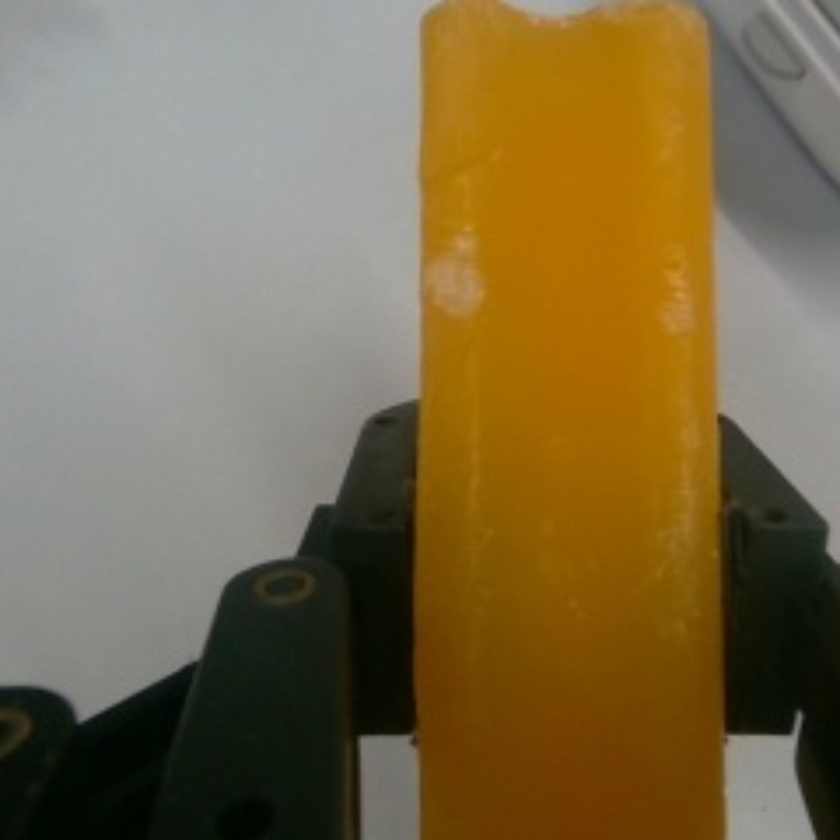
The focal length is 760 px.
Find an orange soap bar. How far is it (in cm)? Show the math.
Location: (568, 495)
Opposite edges: (421, 419), (712, 419)
Apparent span = 712 − 421 = 291 px
True span ≈ 2.9 cm
Depth = focal length × true span / apparent span = 760 × 2.9 / 291 = 7.6 cm
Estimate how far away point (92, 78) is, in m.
0.233
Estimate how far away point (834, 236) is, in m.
0.226
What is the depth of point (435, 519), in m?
0.076
